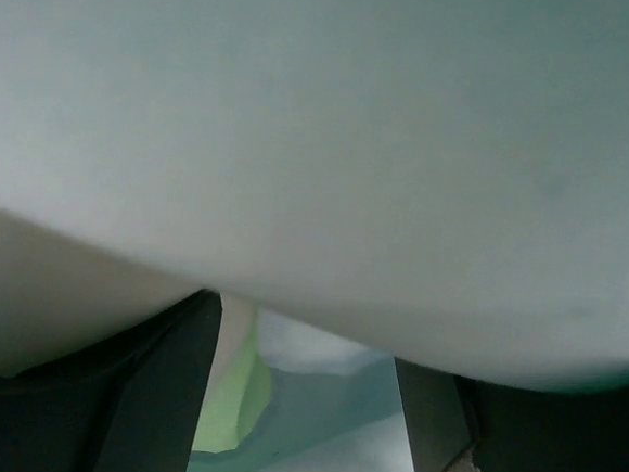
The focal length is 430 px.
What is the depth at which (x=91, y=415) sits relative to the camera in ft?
0.223

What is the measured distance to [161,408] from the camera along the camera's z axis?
3.80 inches

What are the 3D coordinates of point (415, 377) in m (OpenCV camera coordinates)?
(0.027, 0.038, 0.113)

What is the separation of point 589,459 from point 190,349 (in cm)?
9.6

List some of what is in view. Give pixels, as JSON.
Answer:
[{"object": "pillow", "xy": [334, 148]}]

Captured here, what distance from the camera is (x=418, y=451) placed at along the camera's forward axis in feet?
0.359

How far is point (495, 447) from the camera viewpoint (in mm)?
62

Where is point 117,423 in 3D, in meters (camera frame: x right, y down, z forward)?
(-0.036, 0.034, 0.076)

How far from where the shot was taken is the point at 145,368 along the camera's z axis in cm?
8.8

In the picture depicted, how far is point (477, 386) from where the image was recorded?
69 millimetres

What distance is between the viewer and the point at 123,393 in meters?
0.078

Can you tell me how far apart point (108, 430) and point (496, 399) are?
0.065 meters

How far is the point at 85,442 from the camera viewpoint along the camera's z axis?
0.217 ft

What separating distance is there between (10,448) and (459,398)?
0.070 meters
